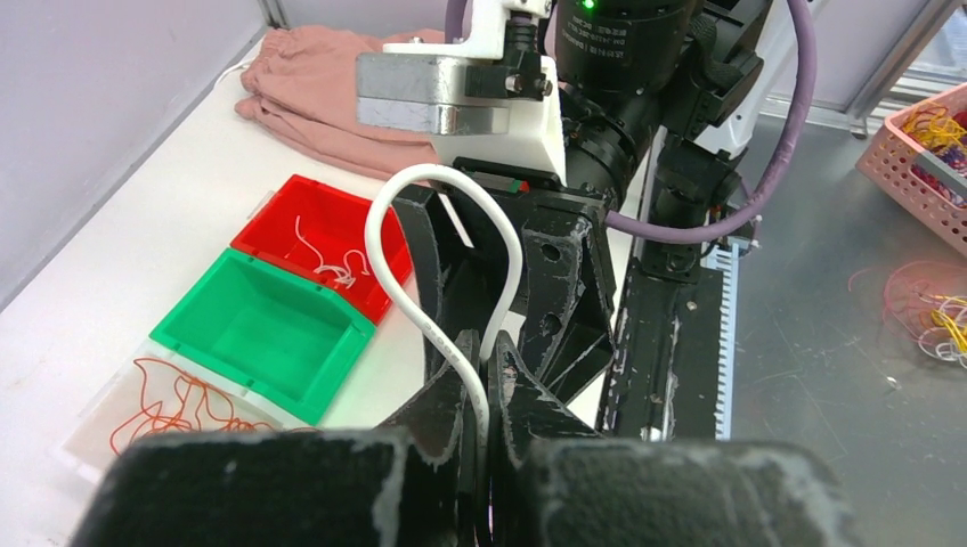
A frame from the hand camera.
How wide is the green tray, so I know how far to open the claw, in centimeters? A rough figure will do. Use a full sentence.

For the green tray, the width is 12 centimeters.

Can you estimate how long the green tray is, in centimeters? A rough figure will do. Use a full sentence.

The longest side of the green tray is approximately 18 centimeters.

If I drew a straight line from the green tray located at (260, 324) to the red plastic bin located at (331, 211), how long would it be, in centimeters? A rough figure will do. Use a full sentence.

Measured point to point, the green tray located at (260, 324) and the red plastic bin located at (331, 211) are 16 centimeters apart.

